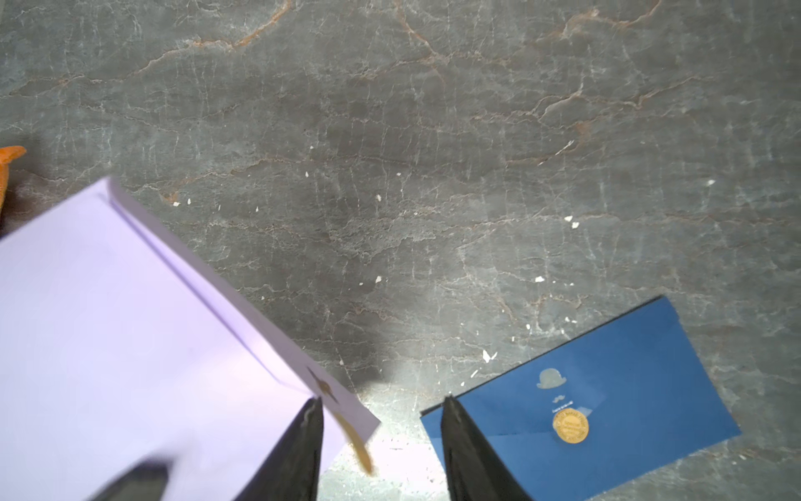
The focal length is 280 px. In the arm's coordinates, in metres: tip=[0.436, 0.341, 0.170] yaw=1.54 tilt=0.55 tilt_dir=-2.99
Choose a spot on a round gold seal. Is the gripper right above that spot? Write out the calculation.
Round gold seal: at (570, 426)
Where the gripper would land: (406, 328)
Offset right in the image ≈ 0.135 m
Offset up in the image ≈ -0.071 m
Image right, in the arm's axes = (cos(yaw), sin(yaw)) = (cos(1.54), sin(1.54)) = (0.031, 1.000)
Image up, in the arm's axes = (-sin(yaw), cos(yaw)) = (-1.000, 0.031)
Move = offset right × image right + offset up × image up = 0.135 × (0.031, 1.000) + (-0.071) × (-1.000, 0.031) = (0.075, 0.133) m
Goal = tip + move = (0.436, 0.341) + (0.075, 0.133) = (0.511, 0.474) m
Distance to move = √(0.075² + 0.133²) = 0.153 m
Lined up (within 0.02 m)? 0.153 ≥ 0.02, so no
